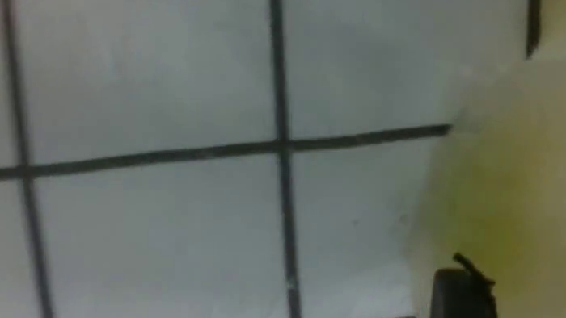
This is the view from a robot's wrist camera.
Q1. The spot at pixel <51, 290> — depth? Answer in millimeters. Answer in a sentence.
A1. The depth of the spot at pixel <51, 290> is 144 millimeters.

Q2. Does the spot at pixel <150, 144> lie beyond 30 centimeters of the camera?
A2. Nope.

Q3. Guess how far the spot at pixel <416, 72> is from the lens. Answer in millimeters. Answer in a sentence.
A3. Looking through the camera, the spot at pixel <416, 72> is about 135 millimeters away.

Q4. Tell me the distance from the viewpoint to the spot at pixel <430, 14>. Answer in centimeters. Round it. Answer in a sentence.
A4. In camera coordinates, the spot at pixel <430, 14> has a depth of 13 centimeters.

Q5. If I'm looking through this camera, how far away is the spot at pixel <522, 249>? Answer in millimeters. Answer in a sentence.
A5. Measured from the camera, the spot at pixel <522, 249> is 138 millimeters away.

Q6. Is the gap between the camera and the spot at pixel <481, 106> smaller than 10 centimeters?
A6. Nope.

